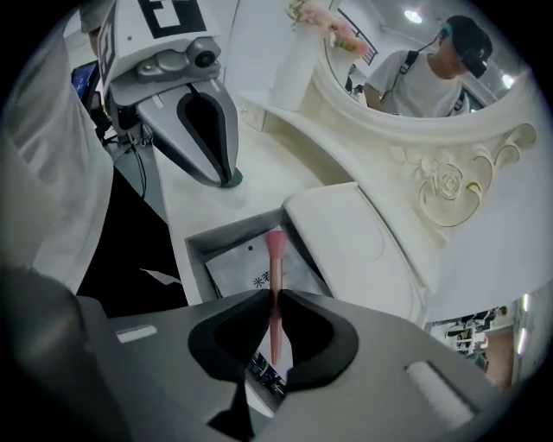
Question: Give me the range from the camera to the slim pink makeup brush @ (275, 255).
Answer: 0.123 meters

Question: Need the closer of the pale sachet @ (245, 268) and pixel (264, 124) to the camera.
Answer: the pale sachet @ (245, 268)

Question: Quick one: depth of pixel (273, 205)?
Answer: 0.226 meters

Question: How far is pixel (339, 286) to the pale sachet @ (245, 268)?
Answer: 0.103 meters

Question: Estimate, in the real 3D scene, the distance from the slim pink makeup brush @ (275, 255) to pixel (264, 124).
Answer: 0.413 meters

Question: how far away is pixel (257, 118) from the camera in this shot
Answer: 0.347 meters

